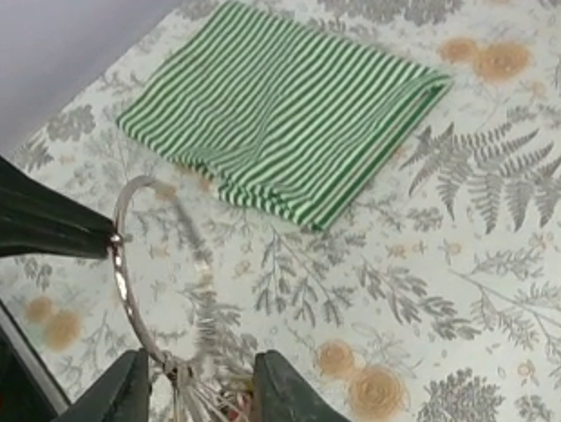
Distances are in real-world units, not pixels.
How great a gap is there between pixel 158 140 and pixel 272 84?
0.405 feet

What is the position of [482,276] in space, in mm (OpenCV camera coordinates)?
(145, 48, 529)

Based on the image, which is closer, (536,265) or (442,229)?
(536,265)

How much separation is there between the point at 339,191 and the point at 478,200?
10.8 centimetres

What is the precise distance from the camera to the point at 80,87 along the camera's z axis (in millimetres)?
836

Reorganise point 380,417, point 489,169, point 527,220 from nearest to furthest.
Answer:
point 380,417
point 527,220
point 489,169

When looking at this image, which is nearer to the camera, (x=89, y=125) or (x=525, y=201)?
(x=525, y=201)

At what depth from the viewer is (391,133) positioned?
0.614m

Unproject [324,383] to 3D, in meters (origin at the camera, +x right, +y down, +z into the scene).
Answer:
(0.032, 0.126, 0.517)

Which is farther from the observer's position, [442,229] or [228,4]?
[228,4]

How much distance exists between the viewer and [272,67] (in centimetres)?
70.5

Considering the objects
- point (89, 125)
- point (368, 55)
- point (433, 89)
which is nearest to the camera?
point (433, 89)

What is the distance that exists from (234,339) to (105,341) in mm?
121

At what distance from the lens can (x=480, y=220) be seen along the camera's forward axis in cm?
55.6

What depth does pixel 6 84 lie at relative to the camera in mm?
812

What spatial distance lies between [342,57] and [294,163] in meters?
0.128

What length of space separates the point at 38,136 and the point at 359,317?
0.444 metres

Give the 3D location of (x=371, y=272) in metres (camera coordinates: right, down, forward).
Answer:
(0.070, 0.048, 0.558)

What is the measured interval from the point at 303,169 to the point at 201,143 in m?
0.116

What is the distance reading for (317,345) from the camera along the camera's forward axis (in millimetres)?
537

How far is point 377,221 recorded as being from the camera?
58.3 cm

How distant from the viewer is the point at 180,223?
64.6 cm

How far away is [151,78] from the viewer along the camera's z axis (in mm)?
733
